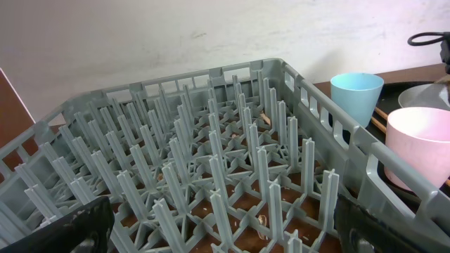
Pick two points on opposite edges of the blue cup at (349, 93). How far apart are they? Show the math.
Physical size ≈ 7.5 cm
Endpoints: (331, 86), (376, 103)
Apparent size = √((376 − 331)² + (103 − 86)²) = 48 px
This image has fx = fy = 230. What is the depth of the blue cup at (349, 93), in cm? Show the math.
Distance = focal length × physical size / apparent size = 230 × 7.5 / 48 = 35.9 cm
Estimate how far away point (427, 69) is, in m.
0.56
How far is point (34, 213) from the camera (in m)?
0.32
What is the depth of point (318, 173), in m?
0.31
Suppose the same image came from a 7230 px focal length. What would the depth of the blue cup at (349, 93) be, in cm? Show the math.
Distance = focal length × physical size / apparent size = 7230 × 7.5 / 48 = 1129.7 cm
